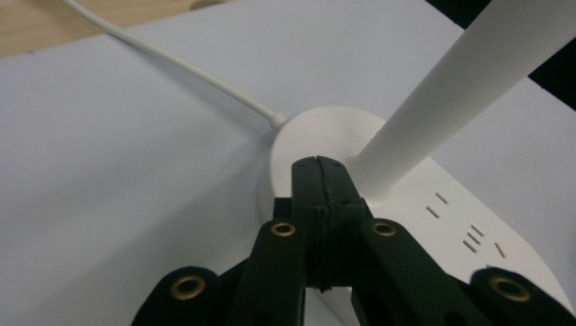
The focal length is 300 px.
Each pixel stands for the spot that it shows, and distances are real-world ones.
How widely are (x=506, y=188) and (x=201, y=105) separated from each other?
0.235m

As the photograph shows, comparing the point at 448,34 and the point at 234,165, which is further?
the point at 448,34

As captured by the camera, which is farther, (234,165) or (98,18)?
(98,18)

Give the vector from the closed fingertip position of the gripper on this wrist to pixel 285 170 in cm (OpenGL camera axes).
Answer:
(-1.1, 0.4, -3.0)

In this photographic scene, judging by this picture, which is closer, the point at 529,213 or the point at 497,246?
the point at 497,246

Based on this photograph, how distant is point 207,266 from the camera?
13.9 centimetres

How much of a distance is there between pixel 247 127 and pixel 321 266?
124 millimetres

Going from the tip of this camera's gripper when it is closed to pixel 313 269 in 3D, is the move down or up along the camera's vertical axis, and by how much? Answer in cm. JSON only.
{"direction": "down", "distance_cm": 2.1}

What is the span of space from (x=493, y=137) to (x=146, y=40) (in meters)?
0.288

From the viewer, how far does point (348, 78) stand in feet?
0.800

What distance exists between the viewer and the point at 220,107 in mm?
189

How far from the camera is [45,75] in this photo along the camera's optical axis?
167 millimetres

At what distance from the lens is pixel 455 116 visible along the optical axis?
0.098m

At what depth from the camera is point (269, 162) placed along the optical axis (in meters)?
0.145

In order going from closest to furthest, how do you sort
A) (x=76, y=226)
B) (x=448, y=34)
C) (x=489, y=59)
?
(x=489, y=59) < (x=76, y=226) < (x=448, y=34)

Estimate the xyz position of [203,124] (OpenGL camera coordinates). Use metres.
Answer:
(-0.052, 0.024, -0.179)

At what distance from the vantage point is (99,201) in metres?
0.140

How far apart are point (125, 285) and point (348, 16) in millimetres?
292

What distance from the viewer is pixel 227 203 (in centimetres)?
15.8

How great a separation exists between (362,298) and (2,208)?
0.506ft

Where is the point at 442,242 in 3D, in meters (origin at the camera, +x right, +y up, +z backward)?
(0.076, -0.039, -0.146)

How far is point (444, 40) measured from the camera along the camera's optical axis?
0.326 m

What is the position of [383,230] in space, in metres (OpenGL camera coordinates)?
(0.024, -0.017, -0.073)

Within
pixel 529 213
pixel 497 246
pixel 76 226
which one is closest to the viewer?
pixel 76 226

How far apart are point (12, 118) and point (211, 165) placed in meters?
0.101

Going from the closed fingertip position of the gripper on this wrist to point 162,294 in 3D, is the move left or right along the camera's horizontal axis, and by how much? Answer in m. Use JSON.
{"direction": "left", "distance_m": 0.033}

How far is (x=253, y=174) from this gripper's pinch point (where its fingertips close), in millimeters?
65
